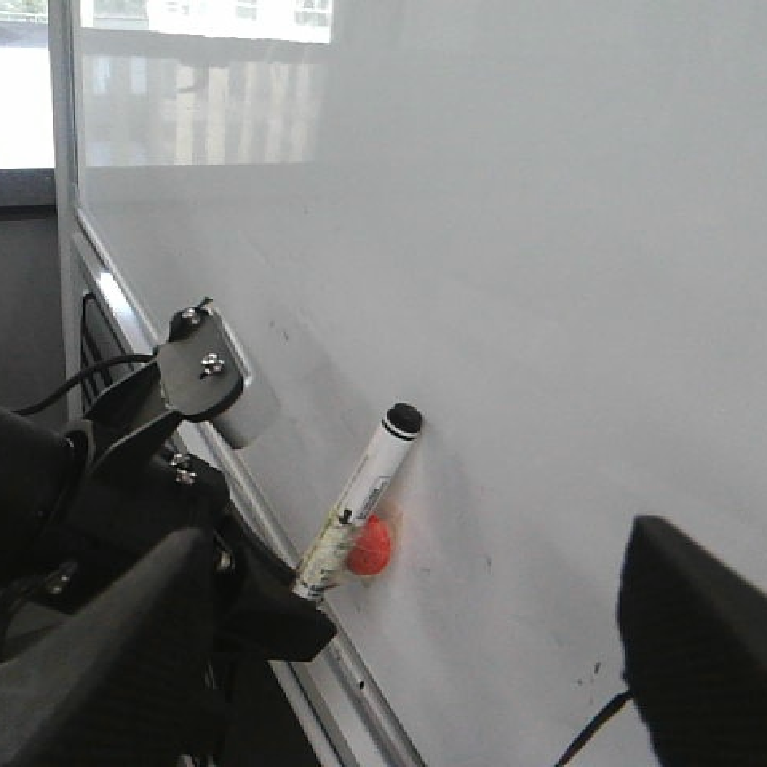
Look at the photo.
**Would the gripper have to move left or right to meet the pen @ (x=361, y=497)?**
Left.

**how much further forward from the fingertips to the pen @ (x=361, y=497)**
18.9cm.

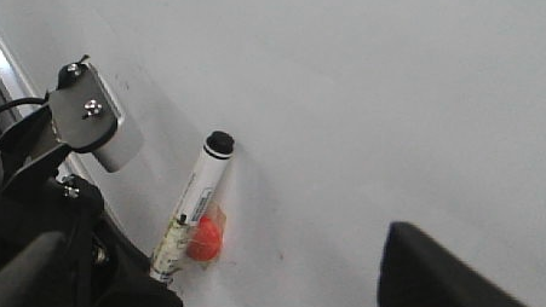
**Would the gripper have to move left or right to meet the pen @ (x=199, y=187)?**
Left.

**how much further forward from the fingertips to the pen @ (x=199, y=187)**
19.1cm.

